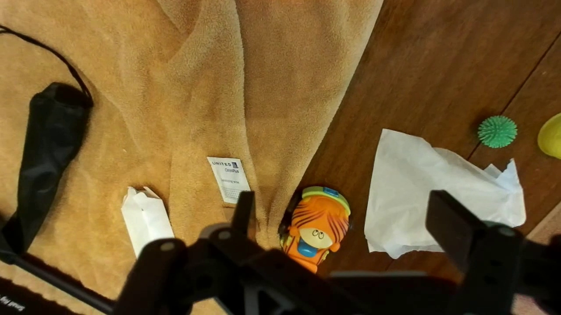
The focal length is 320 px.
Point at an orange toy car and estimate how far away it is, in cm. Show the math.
Location: (318, 228)
Edge pixels: (291, 216), (341, 239)
Size in the image = sqrt((341 - 291)**2 + (239 - 216)**2) = 55 px
Physical size ~ 7.4 cm
Depth = focal length * physical size / size in the image = 320 * 7.4 / 55 = 43.1 cm
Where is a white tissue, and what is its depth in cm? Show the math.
Location: (143, 209)
Edge pixels: (126, 224), (165, 211)
Size in the image = sqrt((165 - 126)**2 + (224 - 211)**2) = 41 px
Physical size ~ 5.9 cm
Depth = focal length * physical size / size in the image = 320 * 5.9 / 41 = 46.0 cm
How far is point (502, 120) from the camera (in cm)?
37.5
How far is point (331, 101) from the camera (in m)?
0.397
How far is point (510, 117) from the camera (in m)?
0.391
